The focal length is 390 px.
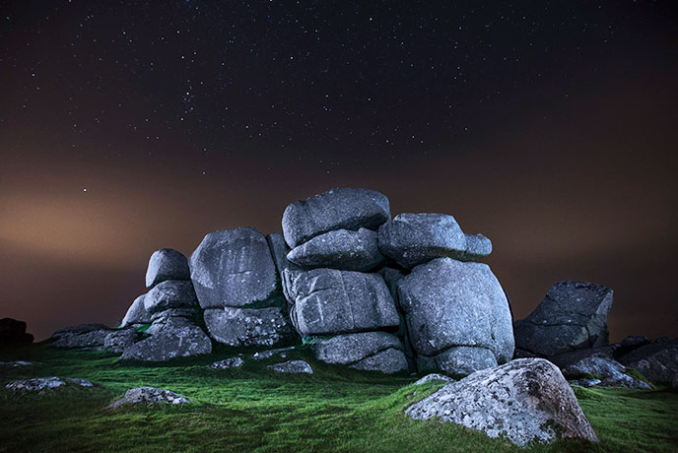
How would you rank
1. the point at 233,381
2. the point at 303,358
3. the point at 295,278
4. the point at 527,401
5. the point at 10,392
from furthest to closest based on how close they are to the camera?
the point at 295,278
the point at 303,358
the point at 233,381
the point at 10,392
the point at 527,401

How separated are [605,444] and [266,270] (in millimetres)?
25358

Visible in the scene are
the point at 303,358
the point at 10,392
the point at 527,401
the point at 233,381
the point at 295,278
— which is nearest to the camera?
the point at 527,401

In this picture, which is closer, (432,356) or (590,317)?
(432,356)

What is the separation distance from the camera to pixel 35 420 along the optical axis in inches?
376

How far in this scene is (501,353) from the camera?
24344 millimetres

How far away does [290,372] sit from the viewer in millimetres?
19969

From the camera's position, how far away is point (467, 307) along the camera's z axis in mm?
24141

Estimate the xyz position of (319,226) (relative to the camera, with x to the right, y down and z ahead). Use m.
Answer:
(-1.38, 0.04, 28.20)

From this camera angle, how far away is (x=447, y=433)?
6.97 meters

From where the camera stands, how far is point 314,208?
28.9 m

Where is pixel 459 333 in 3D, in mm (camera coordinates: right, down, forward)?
(7154, 6337, 23312)

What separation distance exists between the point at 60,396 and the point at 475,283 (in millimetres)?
22042

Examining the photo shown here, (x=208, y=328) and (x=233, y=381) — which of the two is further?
(x=208, y=328)

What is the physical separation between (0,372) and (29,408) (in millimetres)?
7670

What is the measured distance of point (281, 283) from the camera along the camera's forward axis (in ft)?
96.2

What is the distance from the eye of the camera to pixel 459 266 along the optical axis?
26.0 metres

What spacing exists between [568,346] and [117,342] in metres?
32.4

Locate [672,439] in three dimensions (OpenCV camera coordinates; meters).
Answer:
(6.23, 3.99, 7.35)

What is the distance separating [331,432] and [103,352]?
2506cm

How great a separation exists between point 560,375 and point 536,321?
27.2m

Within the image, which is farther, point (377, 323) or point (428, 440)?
point (377, 323)

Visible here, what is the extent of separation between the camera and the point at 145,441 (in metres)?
7.72
